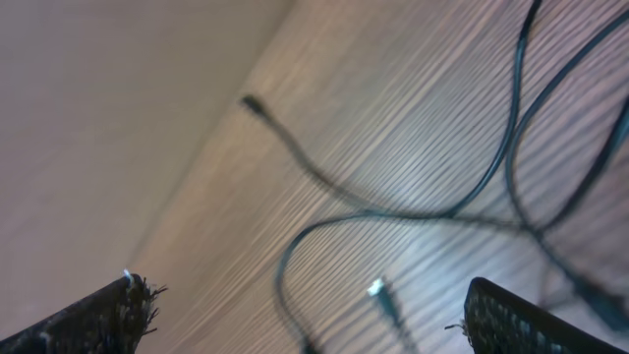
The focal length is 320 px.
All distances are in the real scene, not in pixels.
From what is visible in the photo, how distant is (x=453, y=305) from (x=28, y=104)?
361 mm

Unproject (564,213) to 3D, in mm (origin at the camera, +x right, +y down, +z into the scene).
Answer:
(159, 24, 199)

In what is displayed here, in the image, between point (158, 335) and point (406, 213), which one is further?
point (158, 335)

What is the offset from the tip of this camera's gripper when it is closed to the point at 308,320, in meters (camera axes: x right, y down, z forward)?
(-0.003, 0.105, 0.213)

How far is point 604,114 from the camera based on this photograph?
188mm

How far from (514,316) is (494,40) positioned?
0.692ft

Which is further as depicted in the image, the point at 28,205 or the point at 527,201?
the point at 28,205

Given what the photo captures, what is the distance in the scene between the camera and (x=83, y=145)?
30.1cm

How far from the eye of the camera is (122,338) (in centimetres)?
8.0

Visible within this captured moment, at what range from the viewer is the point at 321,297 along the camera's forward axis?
29.9 centimetres

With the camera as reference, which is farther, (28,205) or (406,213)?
(28,205)

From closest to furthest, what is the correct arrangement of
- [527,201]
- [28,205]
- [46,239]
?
1. [527,201]
2. [28,205]
3. [46,239]

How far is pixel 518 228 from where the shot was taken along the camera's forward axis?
21.2 cm

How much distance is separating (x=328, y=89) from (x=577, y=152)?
0.629 ft

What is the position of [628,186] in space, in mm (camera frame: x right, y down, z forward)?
(183, 6, 183)

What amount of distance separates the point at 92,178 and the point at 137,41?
16.2 cm

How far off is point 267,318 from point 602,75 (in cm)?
33.9

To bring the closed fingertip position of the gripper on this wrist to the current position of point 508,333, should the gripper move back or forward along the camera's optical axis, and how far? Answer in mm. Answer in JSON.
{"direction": "back", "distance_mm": 19}

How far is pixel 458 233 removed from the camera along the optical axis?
23.3 cm

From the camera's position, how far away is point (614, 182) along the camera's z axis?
186 mm

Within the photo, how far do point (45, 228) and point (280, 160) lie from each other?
0.273 m

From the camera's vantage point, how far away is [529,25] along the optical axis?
0.210 m

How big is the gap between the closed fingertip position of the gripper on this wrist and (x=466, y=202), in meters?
0.177

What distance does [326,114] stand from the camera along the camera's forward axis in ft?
0.977

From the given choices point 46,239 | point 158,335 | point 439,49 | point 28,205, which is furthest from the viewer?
point 158,335

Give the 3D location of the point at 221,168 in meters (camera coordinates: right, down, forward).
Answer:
(-0.107, -0.008, 0.379)

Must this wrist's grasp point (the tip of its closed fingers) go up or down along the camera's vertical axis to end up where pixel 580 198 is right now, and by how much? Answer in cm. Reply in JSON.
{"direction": "up", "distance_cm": 2.1}
